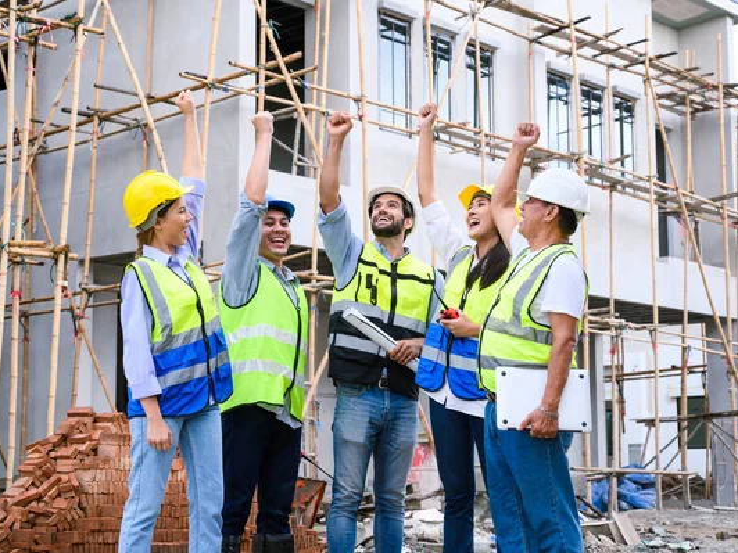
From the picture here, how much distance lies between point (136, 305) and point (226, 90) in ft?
26.5

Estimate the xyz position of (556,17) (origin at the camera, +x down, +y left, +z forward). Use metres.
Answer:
(-3.90, -2.83, 17.61)

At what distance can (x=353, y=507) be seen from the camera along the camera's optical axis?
573 centimetres

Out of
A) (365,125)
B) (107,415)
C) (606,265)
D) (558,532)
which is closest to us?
(558,532)

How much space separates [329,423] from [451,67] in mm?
5159

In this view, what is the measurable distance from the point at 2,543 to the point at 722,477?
47.9 feet

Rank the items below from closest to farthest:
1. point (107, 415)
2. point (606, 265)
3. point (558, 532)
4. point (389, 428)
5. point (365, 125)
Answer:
1. point (558, 532)
2. point (389, 428)
3. point (107, 415)
4. point (365, 125)
5. point (606, 265)

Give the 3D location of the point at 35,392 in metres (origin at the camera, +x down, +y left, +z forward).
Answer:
(1.43, 4.09, 14.24)

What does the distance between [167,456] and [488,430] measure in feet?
4.35

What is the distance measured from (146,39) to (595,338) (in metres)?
9.73

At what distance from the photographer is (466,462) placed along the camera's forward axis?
5.69 m

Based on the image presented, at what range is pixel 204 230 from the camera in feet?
42.9

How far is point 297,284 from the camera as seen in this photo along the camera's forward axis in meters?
5.93

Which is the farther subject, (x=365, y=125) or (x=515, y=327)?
(x=365, y=125)

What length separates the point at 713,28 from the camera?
2110 centimetres

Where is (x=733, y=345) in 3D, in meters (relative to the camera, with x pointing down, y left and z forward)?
(1.18, -6.22, 20.02)

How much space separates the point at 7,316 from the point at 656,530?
26.6ft

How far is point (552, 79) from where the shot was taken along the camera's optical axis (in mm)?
17921

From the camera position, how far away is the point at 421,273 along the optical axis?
19.9 feet

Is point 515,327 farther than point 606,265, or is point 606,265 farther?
point 606,265

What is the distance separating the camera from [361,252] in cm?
605

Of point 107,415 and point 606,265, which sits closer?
point 107,415

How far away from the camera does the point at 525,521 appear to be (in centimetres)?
469
